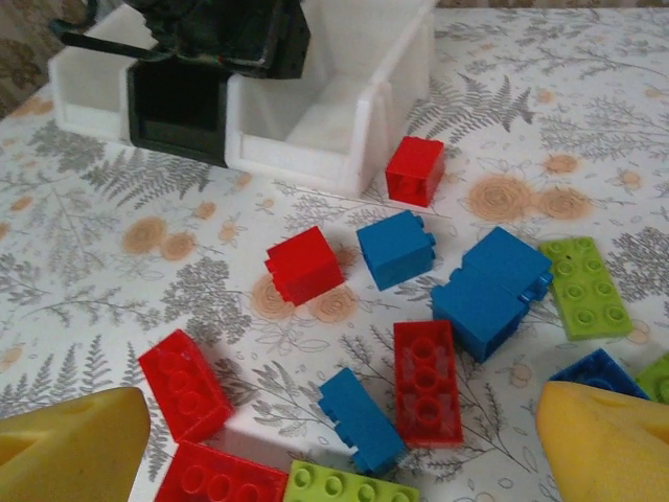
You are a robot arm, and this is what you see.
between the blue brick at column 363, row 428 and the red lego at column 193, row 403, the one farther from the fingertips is the red lego.
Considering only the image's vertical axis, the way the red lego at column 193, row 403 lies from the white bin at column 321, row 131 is down.
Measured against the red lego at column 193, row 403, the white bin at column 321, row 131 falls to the right in the image.
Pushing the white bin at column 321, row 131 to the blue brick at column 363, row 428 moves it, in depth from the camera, closer
